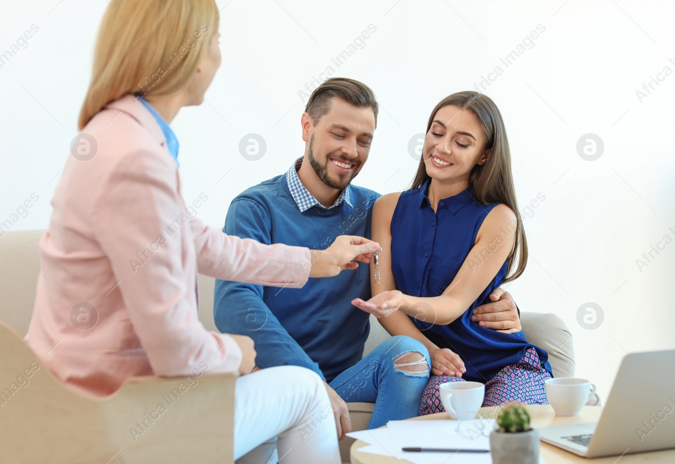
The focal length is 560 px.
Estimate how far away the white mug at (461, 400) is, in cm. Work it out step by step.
Opposite edges: (439, 395), (484, 395)
Physical size parallel to the image plane ~ 9.8 cm
Size in pixels = 484 - 439 = 45 px
Distance = focal length * physical size / size in pixels = 560 * 9.8 / 45 = 122.0 cm
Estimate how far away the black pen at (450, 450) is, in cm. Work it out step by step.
Opposite edges: (401, 449), (489, 450)
Physical size parallel to the image plane ~ 15.6 cm
Size in pixels = sqrt((489 - 401)**2 + (450 - 449)**2) = 88 px
Distance = focal length * physical size / size in pixels = 560 * 15.6 / 88 = 99.3 cm
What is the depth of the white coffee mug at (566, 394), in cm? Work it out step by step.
Opposite edges: (545, 390), (596, 390)
Physical size parallel to the image plane ~ 11.6 cm
Size in pixels = 596 - 545 = 51 px
Distance = focal length * physical size / size in pixels = 560 * 11.6 / 51 = 127.4 cm
